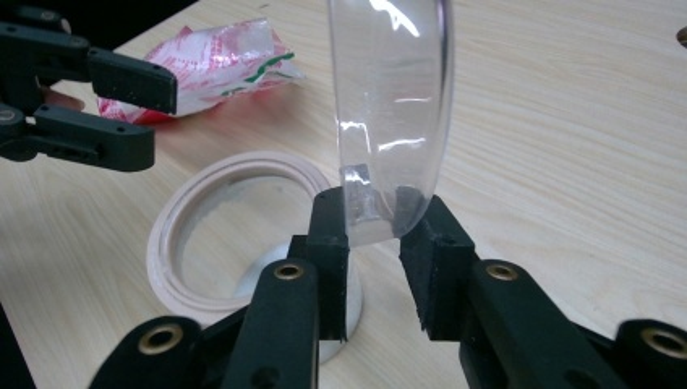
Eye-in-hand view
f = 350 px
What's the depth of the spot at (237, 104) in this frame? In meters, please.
0.340 m.
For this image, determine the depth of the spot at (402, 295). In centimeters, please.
20.7 cm.
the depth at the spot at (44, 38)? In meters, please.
0.163 m.
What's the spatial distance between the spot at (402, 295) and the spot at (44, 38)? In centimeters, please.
22.3 cm.
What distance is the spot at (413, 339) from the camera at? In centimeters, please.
19.2 cm.
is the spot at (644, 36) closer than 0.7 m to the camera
Yes.
